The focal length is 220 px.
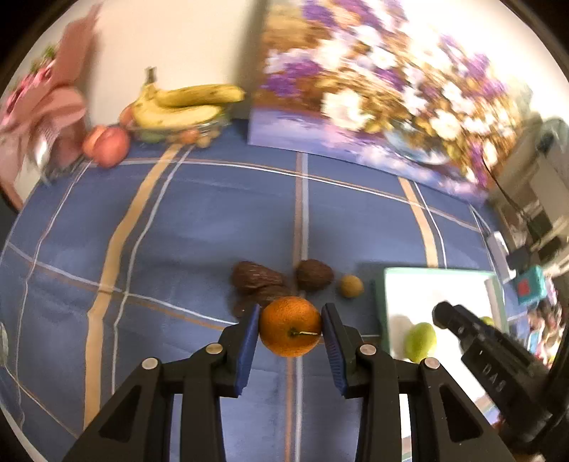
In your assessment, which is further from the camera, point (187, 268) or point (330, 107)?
point (330, 107)

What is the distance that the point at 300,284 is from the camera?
22.1 centimetres

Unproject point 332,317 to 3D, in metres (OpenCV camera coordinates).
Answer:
(0.021, 0.032, 0.096)

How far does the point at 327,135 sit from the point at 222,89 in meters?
0.192

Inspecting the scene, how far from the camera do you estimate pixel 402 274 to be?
0.243m

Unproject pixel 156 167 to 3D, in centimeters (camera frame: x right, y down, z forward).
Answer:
(-21.0, -13.3, 28.6)

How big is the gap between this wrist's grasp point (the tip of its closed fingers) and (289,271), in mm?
110

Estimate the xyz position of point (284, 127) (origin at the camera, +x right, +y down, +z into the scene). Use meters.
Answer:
(-0.006, -0.202, 0.320)

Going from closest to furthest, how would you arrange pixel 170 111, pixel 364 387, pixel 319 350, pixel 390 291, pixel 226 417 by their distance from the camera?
1. pixel 364 387
2. pixel 226 417
3. pixel 319 350
4. pixel 390 291
5. pixel 170 111

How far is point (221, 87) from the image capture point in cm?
26.7

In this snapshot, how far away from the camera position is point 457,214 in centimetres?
36.4

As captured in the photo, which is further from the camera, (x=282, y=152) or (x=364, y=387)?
(x=282, y=152)

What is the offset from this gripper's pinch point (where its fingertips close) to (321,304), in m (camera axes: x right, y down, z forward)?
(0.036, 0.024, 0.098)

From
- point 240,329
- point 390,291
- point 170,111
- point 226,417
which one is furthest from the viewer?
point 170,111

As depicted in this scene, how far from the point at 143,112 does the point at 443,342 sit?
0.583 metres

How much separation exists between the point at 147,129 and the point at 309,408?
0.454 metres

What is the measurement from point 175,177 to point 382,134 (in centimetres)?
34.7

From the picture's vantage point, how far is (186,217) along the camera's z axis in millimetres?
250

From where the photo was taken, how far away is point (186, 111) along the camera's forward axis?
27.4 cm

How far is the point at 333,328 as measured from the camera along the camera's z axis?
8.8cm

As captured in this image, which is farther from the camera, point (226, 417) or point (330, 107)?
point (330, 107)

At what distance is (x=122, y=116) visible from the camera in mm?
274

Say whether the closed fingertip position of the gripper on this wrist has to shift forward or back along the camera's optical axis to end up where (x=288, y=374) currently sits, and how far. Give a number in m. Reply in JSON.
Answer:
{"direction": "forward", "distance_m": 0.057}

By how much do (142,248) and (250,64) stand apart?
1.180 ft

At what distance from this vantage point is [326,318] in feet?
0.328

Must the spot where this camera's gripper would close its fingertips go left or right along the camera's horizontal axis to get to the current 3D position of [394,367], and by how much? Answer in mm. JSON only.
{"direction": "right", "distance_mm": 37}

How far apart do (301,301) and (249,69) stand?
0.411 m
